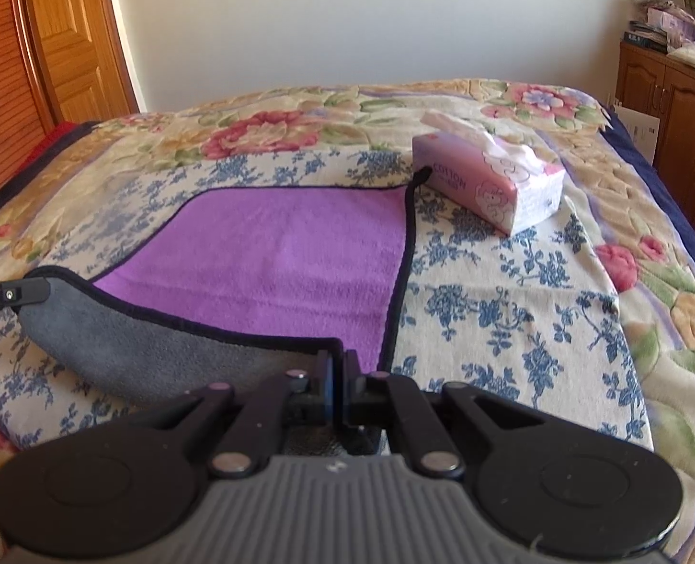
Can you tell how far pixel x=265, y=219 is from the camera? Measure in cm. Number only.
35.3
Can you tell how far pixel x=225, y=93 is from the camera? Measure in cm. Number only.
150.7
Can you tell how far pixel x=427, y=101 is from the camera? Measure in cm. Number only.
65.8
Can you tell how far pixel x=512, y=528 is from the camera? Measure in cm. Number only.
3.8
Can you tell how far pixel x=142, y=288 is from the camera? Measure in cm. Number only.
28.7
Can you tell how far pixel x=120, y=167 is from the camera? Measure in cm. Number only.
61.6
